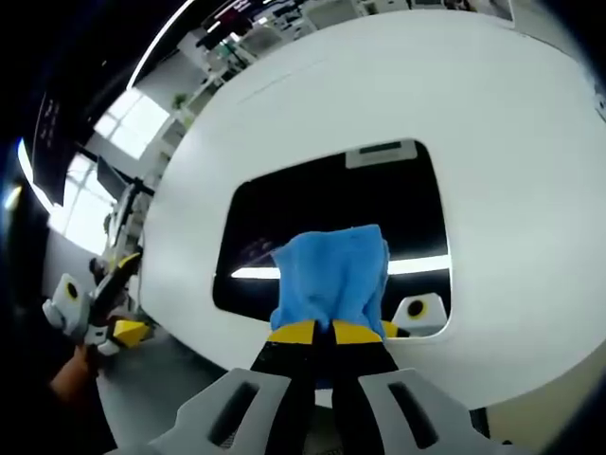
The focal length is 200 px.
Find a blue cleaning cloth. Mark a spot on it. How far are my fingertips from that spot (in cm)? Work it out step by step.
Where the fingertips would meet: at (329, 312), depth ~ 12.8 cm
Blue cleaning cloth: at (333, 272), depth ~ 11.1 cm
Forward = object depth - fingertip depth = 11.1 - 12.8 = -1.7 cm
Right of the fingertips ~ 0.1 cm
Down from the fingertips ~ -3.2 cm
Straight-line distance = sqrt(forward**2 + right**2 + down**2) = sqrt((-1.7)**2 + 0.1**2 + (-3.2)**2) = 3.6 cm
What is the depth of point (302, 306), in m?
0.110
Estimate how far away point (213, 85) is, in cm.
297.3
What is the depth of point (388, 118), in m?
0.182
